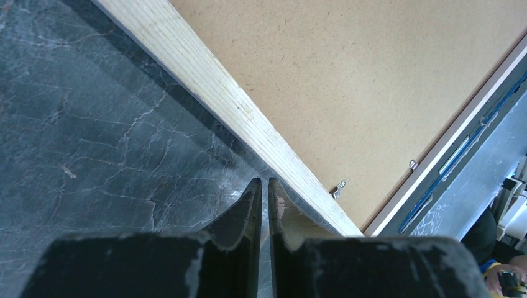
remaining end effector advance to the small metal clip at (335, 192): 0.026 meters.
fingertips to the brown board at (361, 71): 0.090 meters.
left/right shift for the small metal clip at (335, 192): 0.055 meters right.
